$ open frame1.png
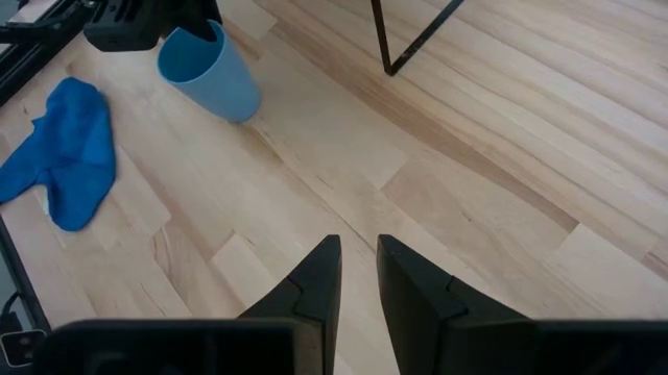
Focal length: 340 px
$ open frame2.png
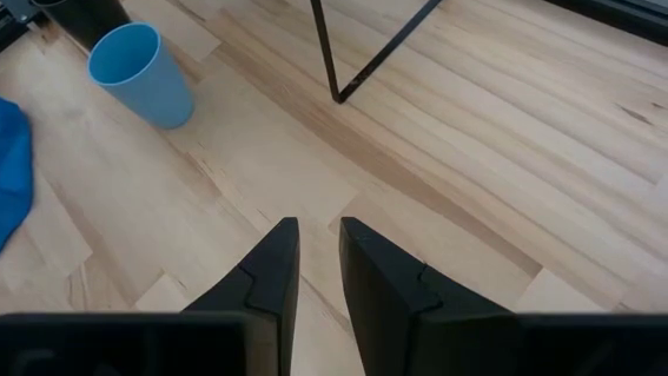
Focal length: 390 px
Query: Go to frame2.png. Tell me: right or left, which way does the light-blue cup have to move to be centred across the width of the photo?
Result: Right
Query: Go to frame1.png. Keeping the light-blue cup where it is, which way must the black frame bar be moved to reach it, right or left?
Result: Left
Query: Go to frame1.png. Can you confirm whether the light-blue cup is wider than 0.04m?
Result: Yes
